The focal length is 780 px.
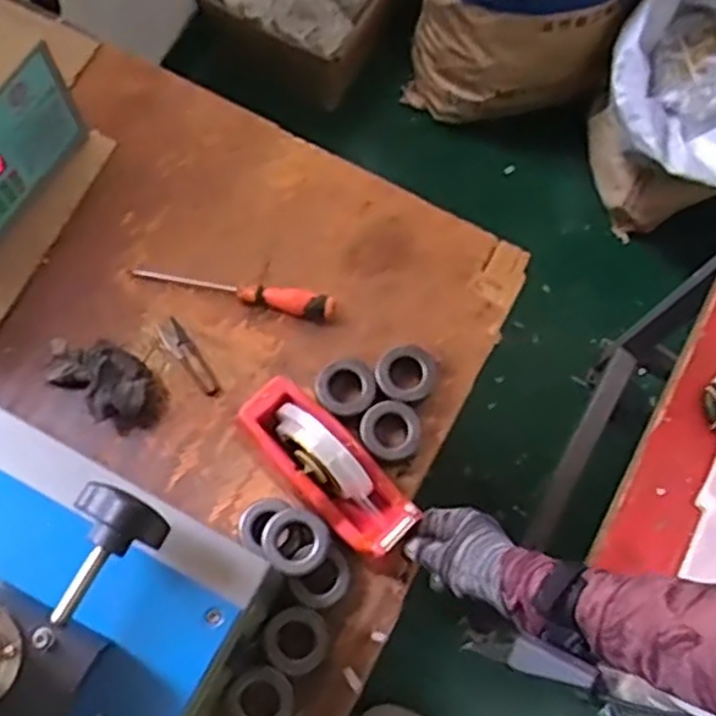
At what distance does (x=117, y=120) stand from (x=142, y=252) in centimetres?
15.5

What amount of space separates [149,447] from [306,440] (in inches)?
7.60

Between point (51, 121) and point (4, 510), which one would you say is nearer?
point (4, 510)

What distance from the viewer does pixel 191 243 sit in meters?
0.88

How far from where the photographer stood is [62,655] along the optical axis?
0.48 metres

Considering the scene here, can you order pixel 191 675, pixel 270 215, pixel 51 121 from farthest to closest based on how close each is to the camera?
pixel 270 215
pixel 51 121
pixel 191 675

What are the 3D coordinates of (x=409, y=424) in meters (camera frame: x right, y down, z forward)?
(0.050, 0.069, 0.777)

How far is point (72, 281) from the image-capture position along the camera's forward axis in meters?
0.84

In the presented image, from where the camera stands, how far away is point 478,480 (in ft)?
4.69

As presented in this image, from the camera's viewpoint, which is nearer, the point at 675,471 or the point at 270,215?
the point at 675,471

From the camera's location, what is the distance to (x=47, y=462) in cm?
58.2

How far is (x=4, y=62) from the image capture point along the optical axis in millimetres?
751

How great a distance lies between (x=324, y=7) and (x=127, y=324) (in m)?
0.94

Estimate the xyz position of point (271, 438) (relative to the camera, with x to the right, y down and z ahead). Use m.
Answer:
(-0.081, 0.076, 0.718)

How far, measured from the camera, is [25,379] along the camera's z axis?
0.80 m

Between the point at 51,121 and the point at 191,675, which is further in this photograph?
the point at 51,121

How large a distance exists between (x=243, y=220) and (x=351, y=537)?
377mm

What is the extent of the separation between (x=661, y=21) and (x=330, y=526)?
118.7cm

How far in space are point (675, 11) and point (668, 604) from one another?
1.24 m

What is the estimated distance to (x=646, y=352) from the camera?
4.428 ft

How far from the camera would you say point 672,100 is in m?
1.43

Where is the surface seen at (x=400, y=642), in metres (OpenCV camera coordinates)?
(0.075, 0.523, 1.399)

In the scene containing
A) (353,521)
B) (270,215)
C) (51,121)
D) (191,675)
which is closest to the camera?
(191,675)
